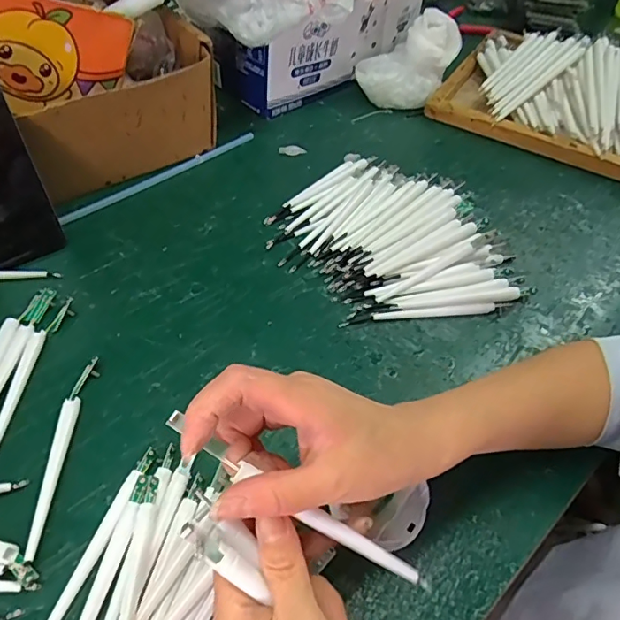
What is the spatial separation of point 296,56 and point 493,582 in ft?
1.897

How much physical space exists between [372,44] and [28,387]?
1.955 feet

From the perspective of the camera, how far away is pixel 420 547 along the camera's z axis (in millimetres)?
329

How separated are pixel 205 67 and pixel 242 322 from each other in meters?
0.265

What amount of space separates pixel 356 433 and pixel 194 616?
0.157m

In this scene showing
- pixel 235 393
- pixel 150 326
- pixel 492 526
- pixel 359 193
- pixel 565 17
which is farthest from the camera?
pixel 565 17

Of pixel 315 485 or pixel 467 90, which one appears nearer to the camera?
pixel 315 485

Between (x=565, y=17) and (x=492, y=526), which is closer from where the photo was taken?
(x=492, y=526)

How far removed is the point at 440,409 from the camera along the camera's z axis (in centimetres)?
28.4

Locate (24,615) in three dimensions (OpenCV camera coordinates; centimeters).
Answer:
(-16.6, 17.7, 28.8)

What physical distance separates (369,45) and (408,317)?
42.7cm

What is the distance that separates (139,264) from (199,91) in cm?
19.5

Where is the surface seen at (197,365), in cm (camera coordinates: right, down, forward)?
(-9.2, 4.6, 40.8)

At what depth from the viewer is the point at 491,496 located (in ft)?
1.171

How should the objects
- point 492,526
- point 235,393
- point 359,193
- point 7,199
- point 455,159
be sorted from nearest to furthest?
point 235,393 < point 492,526 < point 359,193 < point 455,159 < point 7,199

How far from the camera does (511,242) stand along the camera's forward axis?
1.751ft

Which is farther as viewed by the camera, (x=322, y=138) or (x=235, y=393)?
(x=322, y=138)

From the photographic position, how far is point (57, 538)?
316mm

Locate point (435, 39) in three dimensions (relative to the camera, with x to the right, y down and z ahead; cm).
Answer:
(16.1, -34.8, 64.7)

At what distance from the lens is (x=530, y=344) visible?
1.468 ft

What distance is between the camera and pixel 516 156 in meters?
0.651

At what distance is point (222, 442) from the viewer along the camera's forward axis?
243mm

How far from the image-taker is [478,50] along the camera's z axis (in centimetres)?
73.4
